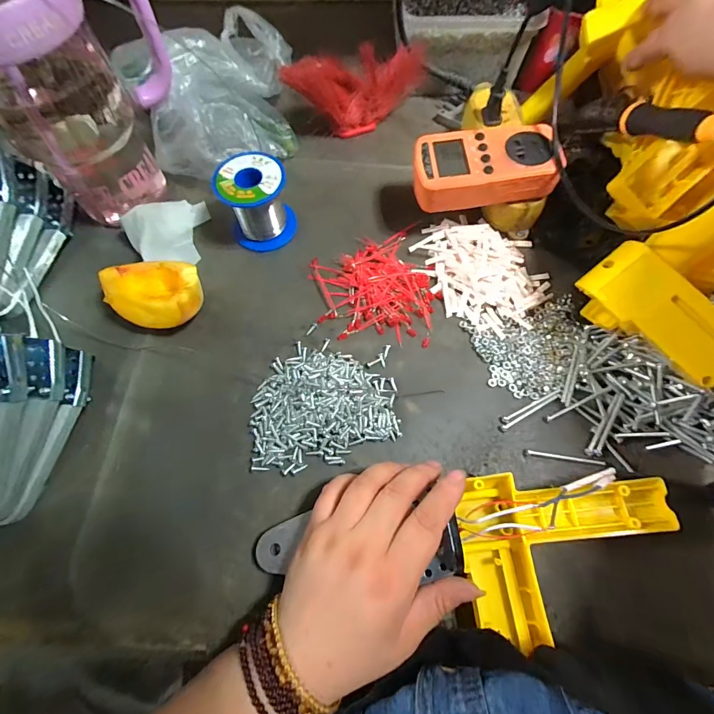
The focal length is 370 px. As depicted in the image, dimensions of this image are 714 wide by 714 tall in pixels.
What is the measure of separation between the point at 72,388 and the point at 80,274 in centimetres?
14.6

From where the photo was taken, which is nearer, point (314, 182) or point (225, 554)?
point (225, 554)

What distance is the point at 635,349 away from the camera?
307 mm

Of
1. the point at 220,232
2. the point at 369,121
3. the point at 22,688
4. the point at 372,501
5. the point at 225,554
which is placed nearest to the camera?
the point at 372,501

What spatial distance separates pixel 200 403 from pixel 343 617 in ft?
0.623

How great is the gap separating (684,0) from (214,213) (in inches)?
16.79

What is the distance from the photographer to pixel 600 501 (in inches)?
10.60

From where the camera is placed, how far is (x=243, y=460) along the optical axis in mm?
301

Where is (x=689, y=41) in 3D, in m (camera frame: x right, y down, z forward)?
(0.227, -0.216, 0.255)

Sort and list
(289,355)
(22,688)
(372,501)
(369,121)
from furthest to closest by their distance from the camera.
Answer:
(22,688)
(369,121)
(289,355)
(372,501)

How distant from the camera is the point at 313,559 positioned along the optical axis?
23.2 centimetres

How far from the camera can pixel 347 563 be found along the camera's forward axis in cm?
22.0

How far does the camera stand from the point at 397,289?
0.350m

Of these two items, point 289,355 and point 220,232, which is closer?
point 289,355

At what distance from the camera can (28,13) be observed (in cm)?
23.8

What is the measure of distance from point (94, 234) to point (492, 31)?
49.5cm

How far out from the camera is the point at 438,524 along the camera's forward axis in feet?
0.732

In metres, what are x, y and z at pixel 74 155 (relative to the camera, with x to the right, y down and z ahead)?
(-0.248, -0.177, 0.327)

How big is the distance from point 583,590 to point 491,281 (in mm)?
254

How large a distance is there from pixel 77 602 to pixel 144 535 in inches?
2.18

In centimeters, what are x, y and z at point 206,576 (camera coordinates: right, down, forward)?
(-11.0, 16.0, 27.2)

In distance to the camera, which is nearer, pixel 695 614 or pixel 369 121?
pixel 695 614

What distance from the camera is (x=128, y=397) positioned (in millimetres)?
316
